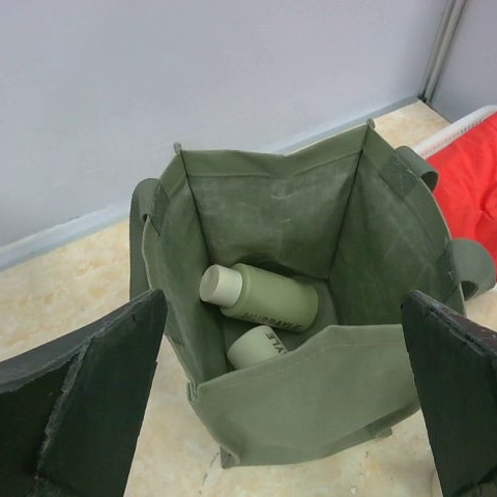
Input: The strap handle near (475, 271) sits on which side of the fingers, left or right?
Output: Going by the photo, right.
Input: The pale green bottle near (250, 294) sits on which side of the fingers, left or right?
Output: Going by the photo, left.
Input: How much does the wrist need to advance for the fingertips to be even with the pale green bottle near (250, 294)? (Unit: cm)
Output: Still 19.5 centimetres.
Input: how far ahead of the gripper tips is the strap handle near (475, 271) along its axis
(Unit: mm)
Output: About 104 millimetres.
